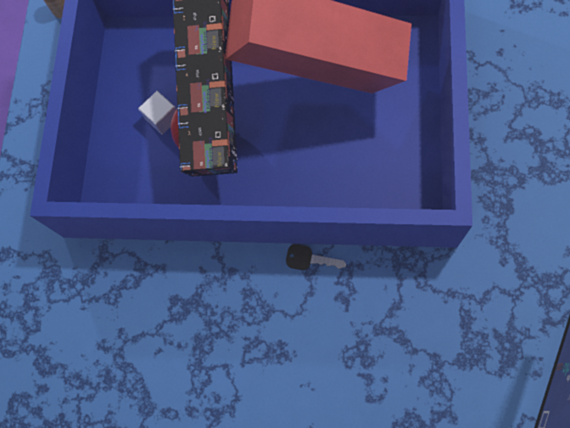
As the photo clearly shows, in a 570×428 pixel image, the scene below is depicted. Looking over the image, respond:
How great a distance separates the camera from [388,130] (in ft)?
2.151

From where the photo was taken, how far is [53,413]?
604 mm

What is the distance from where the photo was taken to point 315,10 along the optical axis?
1.812 feet

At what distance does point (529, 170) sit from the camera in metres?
0.636

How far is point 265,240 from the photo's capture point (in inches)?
24.70

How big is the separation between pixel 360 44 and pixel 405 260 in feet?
0.659

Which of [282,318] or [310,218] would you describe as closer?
[310,218]

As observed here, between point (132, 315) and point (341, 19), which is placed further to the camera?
point (132, 315)

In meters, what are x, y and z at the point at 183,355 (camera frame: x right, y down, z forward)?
(-0.093, 0.130, 0.610)

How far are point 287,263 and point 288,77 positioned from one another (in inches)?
7.67

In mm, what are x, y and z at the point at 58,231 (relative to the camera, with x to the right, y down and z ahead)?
(-215, 17, 630)

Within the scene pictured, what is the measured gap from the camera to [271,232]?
597 mm

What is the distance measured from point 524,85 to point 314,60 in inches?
9.37

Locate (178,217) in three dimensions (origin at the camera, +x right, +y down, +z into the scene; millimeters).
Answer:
(-91, 3, 570)

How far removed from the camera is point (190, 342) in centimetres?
61.3

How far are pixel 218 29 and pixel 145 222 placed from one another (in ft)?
0.588

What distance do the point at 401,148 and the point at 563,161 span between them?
154 millimetres

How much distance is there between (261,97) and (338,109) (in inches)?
3.12

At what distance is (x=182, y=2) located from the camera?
0.581 m

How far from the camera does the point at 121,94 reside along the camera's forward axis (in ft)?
2.266
